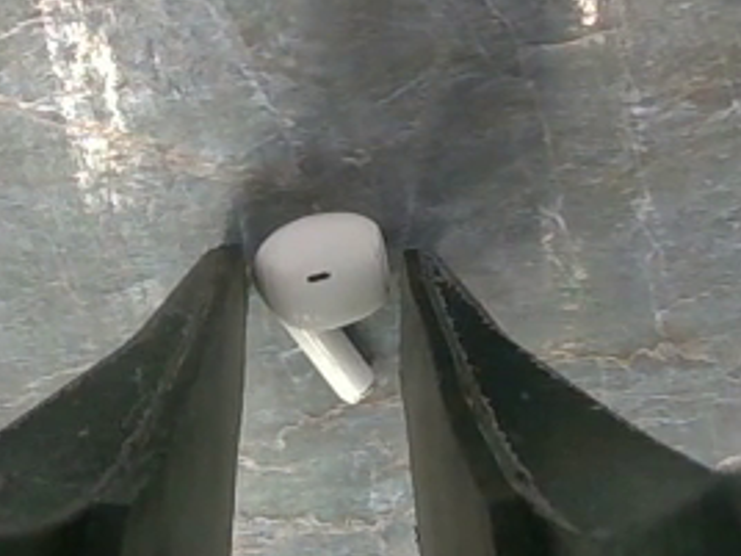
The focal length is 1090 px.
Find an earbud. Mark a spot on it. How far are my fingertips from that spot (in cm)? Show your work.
Where the fingertips would meet: pixel (323, 275), depth: about 14.9 cm
Earbud: pixel (322, 266), depth: about 14.3 cm
Ahead = object depth - fingertip depth = 14.3 - 14.9 = -0.6 cm
Right of the fingertips: about 0.0 cm
Down from the fingertips: about -0.2 cm
Total distance = sqrt(ahead^2 + right^2 + down^2) = sqrt((-0.6)^2 + 0.0^2 + (-0.2)^2) = 0.6 cm
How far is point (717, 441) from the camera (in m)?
0.16
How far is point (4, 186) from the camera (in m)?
0.15
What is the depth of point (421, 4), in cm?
13.5
